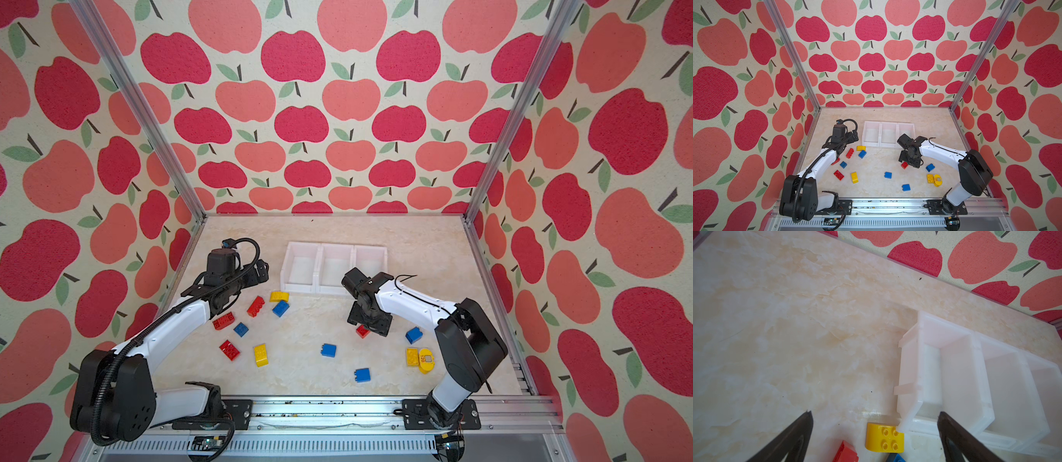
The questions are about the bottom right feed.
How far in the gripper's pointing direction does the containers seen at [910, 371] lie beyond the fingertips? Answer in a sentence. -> Projected onto the approach axis, the distance from the fingertips to the containers seen at [910, 371] comes to 103 mm.
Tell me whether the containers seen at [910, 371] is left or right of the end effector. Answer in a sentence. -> Aligning the TCP with the containers seen at [910, 371] requires a shift to the right.
